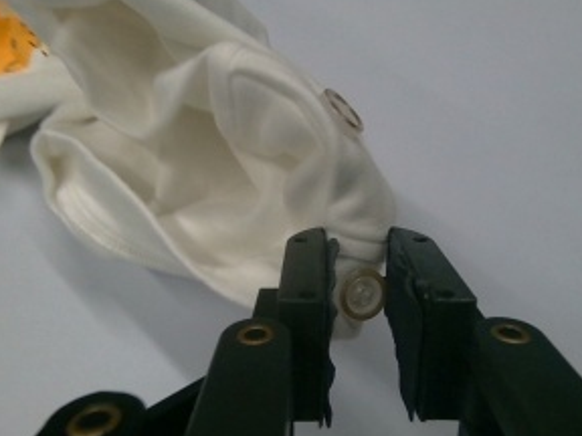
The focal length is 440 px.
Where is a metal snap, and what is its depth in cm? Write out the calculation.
Position in the image: (364, 293)
Edge pixels: (361, 269), (361, 319)
Size in the image = 319 - 269 = 50 px
Physical size ~ 1.1 cm
Distance from the camera = focal length * physical size / size in the image = 440 * 1.1 / 50 = 9.7 cm
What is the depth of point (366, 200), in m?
0.114
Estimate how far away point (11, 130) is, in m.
0.185
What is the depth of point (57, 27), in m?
0.145
